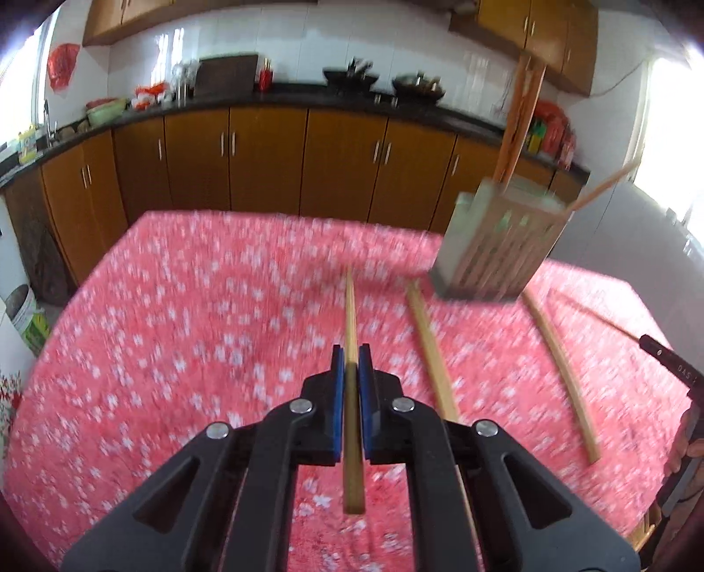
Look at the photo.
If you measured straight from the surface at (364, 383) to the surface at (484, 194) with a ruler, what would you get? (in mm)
205

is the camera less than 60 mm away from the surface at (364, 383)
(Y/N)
N

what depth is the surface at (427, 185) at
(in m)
1.344

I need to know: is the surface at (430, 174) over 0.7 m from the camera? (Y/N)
Y

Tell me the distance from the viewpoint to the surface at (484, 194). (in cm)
21.2

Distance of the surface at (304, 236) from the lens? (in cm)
34.7

